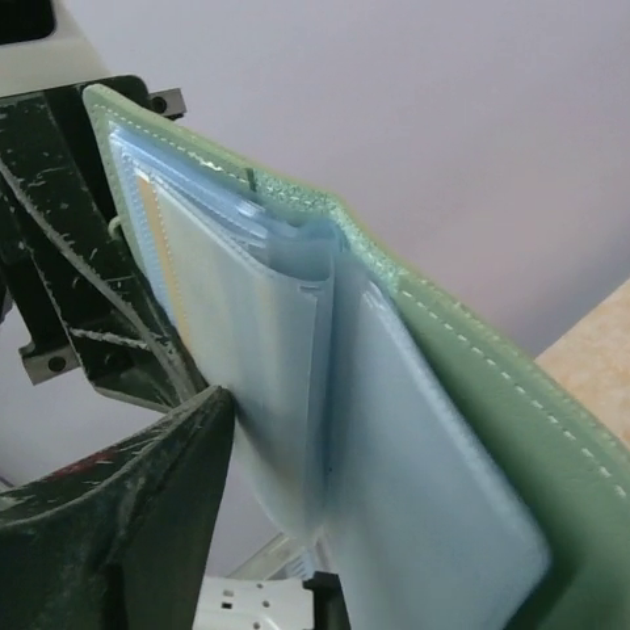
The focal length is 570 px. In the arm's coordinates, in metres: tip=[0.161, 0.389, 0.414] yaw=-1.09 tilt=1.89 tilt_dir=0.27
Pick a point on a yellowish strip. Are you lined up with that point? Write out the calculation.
Yellowish strip: at (156, 251)
Where the gripper would land if it went straight down: (363, 397)
Error right in the image: about -0.024 m
Error up in the image: about 0.011 m
Image right, in the arm's axes = (cos(yaw), sin(yaw)) = (cos(-1.09), sin(-1.09)) = (0.462, -0.887)
Image up, in the arm's axes = (-sin(yaw), cos(yaw)) = (0.887, 0.462)
Move = error right * image right + error up * image up = -0.024 * (0.462, -0.887) + 0.011 * (0.887, 0.462) = (-0.001, 0.026) m
New position = tip + move = (0.161, 0.389) + (-0.001, 0.026) = (0.160, 0.415) m
Distance to move = sqrt((-0.001)^2 + 0.026^2) = 0.026 m
Lined up (within 0.02 m)? 0.026 >= 0.02, so no
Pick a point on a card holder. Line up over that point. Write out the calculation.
Card holder: at (505, 395)
Where the gripper would land if it went straight down: (363, 397)
Error right in the image: about 0.042 m
Error up in the image: about -0.065 m
Image right, in the arm's axes = (cos(yaw), sin(yaw)) = (cos(-1.09), sin(-1.09)) = (0.462, -0.887)
Image up, in the arm's axes = (-sin(yaw), cos(yaw)) = (0.887, 0.462)
Move = error right * image right + error up * image up = 0.042 * (0.462, -0.887) + (-0.065) * (0.887, 0.462) = (-0.038, -0.067) m
New position = tip + move = (0.161, 0.389) + (-0.038, -0.067) = (0.123, 0.322) m
Distance to move = sqrt((-0.038)^2 + (-0.067)^2) = 0.077 m
Lined up before moving (within 0.02 m)? 0.077 >= 0.02, so no
